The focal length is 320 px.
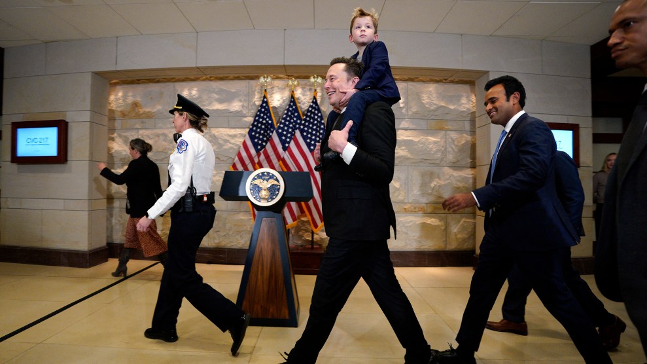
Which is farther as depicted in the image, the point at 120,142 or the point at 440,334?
the point at 120,142

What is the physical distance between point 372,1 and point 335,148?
2.87 meters

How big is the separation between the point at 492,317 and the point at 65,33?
5.98 meters

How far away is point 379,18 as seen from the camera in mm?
3900

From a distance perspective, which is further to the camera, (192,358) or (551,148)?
(192,358)

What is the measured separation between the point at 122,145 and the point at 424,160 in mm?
4456

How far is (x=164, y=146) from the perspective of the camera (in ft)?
15.1

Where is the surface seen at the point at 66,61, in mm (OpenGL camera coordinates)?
(-3596, 1679, -4438)

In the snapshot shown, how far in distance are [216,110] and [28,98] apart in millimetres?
2656

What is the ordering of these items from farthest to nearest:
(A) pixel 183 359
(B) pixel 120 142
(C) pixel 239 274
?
1. (B) pixel 120 142
2. (C) pixel 239 274
3. (A) pixel 183 359

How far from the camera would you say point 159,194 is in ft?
12.2

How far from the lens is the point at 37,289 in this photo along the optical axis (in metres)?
3.31

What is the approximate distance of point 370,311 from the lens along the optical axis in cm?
282

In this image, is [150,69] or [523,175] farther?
[150,69]

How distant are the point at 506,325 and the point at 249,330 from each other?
6.47 feet

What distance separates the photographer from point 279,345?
7.09ft

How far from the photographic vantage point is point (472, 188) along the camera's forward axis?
4.53 m

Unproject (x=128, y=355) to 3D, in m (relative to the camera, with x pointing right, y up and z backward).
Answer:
(-1.24, -1.10, -2.01)

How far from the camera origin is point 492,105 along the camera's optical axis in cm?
188

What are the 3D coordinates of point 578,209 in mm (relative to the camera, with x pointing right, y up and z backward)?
(1689, -184, -2100)

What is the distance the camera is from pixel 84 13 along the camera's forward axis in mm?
3770

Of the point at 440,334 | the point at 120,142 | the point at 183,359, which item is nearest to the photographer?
the point at 183,359

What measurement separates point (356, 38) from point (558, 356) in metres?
2.48
